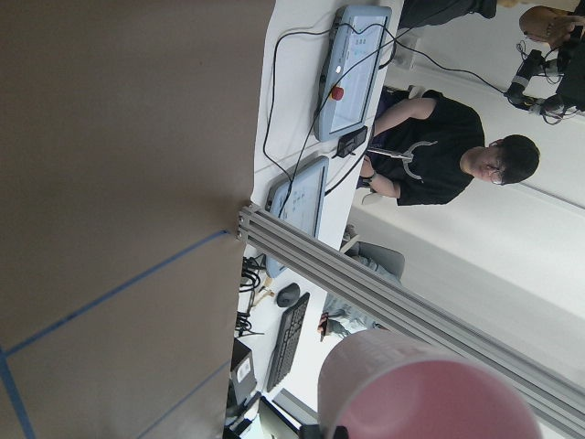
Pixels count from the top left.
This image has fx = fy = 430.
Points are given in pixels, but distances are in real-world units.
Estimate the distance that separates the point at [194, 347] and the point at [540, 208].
about 2.115 meters
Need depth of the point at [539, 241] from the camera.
about 2.332 meters
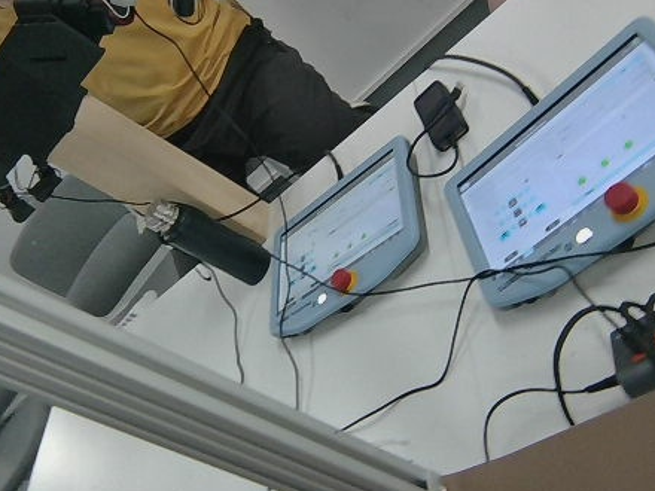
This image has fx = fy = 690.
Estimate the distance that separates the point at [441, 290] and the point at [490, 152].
about 0.178 meters
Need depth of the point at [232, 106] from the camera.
about 1.450 meters
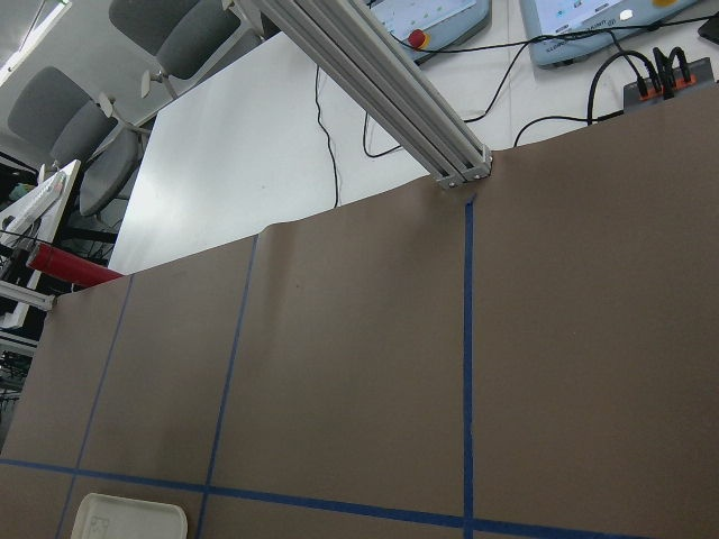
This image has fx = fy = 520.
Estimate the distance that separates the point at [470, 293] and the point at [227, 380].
about 0.406 meters
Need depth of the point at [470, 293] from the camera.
about 0.568 meters
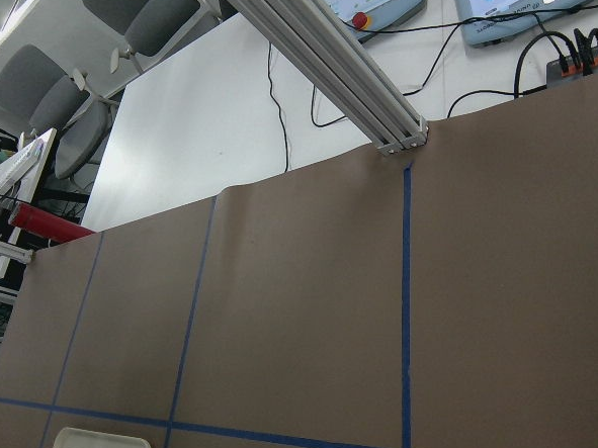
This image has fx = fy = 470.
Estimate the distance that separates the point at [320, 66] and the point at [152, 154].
about 0.965 meters
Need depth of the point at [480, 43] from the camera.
about 0.719 meters
